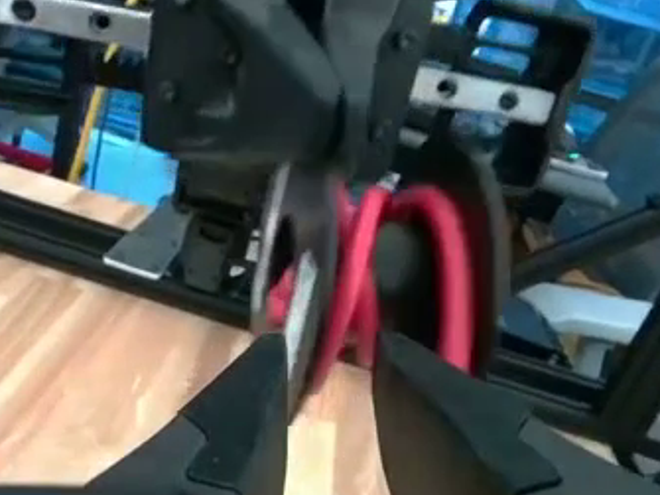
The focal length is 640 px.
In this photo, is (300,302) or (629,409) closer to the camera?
(300,302)

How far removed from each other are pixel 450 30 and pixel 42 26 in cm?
11.6

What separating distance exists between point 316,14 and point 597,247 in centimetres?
37.5

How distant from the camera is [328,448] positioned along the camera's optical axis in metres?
0.432

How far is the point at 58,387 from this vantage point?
397 mm

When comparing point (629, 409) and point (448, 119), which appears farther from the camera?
point (629, 409)

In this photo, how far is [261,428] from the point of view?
0.069 m

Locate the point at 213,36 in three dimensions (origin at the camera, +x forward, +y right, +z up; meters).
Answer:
(0.158, -0.029, 0.053)

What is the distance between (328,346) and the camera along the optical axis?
0.390 feet

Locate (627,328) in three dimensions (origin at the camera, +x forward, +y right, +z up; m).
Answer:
(0.864, 0.378, -0.104)

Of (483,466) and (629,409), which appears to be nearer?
(483,466)

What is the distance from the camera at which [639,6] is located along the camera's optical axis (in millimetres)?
3342

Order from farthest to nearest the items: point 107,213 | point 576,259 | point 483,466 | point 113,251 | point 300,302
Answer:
point 107,213 → point 113,251 → point 576,259 → point 300,302 → point 483,466

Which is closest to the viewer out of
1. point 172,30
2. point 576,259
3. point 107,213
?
point 172,30

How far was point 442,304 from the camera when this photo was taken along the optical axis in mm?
124

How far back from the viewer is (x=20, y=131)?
270.6 cm

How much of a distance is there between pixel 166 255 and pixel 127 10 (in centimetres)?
40.6

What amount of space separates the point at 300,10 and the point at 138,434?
0.977ft

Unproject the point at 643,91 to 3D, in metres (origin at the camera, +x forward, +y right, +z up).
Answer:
(1.324, 0.608, 0.305)

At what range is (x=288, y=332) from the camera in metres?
0.123

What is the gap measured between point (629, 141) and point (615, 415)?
0.858 m

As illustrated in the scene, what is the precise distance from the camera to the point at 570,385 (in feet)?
1.921
